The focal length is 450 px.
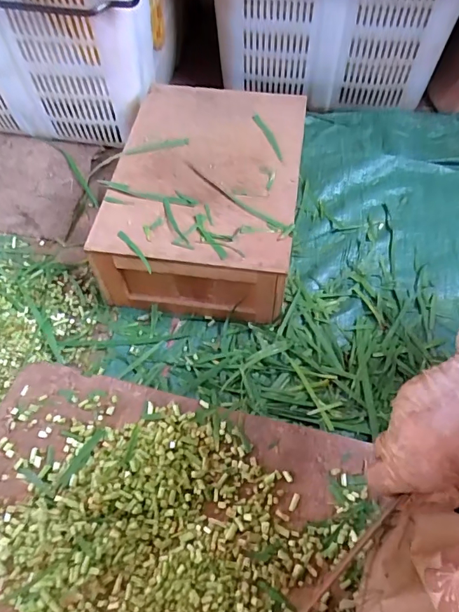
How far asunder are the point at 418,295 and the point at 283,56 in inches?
21.79

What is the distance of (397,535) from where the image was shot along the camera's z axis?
0.973 feet

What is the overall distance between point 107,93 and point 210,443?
2.227 ft

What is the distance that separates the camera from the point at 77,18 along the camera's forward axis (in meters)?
0.713

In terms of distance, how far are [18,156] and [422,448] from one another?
92.3cm

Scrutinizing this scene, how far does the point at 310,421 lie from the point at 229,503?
0.215m

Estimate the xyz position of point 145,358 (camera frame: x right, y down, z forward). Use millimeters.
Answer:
(-121, 76, 649)

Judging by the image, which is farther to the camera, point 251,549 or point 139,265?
point 139,265

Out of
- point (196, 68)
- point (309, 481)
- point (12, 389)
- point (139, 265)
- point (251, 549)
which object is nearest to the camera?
point (251, 549)

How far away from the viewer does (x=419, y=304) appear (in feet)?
2.286

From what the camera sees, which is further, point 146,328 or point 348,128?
point 348,128

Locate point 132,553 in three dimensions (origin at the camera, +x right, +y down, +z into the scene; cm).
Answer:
(-8.2, 21.0, 37.6)

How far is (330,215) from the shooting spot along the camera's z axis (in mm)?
804

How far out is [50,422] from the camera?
45.0 centimetres

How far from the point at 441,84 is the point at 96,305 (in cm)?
78.5

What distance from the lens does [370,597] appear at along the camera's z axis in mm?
282

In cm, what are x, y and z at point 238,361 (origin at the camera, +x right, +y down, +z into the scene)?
(1.2, 7.9, 63.4)

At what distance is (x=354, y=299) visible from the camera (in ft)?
2.293

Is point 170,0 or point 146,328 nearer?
point 146,328

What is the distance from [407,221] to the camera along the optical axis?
2.640 feet

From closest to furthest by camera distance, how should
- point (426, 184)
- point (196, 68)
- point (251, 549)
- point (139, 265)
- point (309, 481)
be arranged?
point (251, 549) → point (309, 481) → point (139, 265) → point (426, 184) → point (196, 68)

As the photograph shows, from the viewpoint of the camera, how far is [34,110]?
2.874 ft

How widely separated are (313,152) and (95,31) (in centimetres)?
42.8
